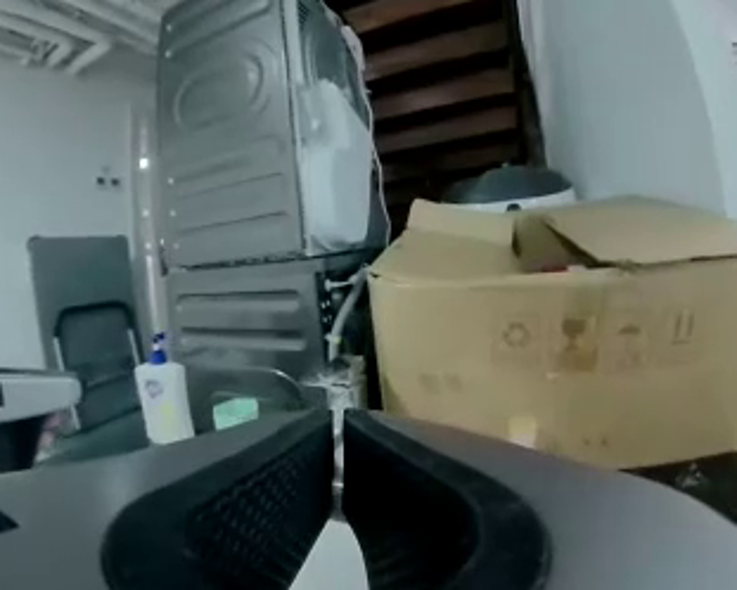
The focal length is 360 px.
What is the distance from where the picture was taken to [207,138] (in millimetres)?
827

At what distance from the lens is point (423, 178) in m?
2.315

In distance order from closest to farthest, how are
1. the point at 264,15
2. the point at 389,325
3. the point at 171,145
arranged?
the point at 389,325, the point at 264,15, the point at 171,145

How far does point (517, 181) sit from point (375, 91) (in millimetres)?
1161

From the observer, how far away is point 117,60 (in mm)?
1912

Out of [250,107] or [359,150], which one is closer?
[250,107]

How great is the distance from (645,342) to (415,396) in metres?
0.283

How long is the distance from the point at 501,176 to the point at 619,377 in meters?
1.004

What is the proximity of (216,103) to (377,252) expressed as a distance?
622 millimetres

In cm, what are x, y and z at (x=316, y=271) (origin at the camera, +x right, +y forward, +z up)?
(-11.6, 79.1, 5.1)

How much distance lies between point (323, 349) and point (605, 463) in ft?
1.918

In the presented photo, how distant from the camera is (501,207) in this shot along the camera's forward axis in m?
1.161

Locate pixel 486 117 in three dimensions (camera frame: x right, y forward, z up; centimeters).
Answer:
(73.3, 193.6, 105.3)

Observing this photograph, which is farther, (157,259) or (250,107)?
(157,259)

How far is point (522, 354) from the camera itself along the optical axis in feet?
1.309

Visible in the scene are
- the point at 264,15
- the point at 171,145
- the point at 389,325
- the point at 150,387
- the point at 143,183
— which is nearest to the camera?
the point at 389,325

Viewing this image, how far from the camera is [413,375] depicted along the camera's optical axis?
47.0 cm

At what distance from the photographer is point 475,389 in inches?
17.21

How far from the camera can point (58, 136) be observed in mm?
1622

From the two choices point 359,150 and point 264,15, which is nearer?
point 264,15

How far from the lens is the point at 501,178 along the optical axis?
1.198m

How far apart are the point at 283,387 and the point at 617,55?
1230 millimetres

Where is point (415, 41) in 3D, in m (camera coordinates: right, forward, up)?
(0.264, 1.575, 1.316)
